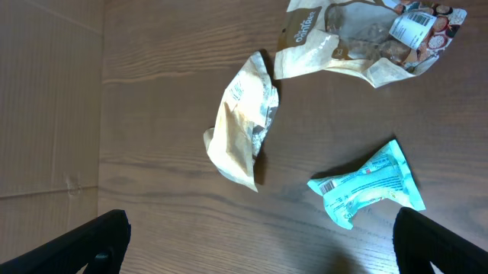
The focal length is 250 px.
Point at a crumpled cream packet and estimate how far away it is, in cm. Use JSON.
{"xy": [244, 122], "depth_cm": 40.1}
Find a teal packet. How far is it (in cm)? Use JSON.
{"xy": [366, 186], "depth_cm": 30.2}
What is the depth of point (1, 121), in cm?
46.9
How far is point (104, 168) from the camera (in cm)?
60.4
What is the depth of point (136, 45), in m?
0.564
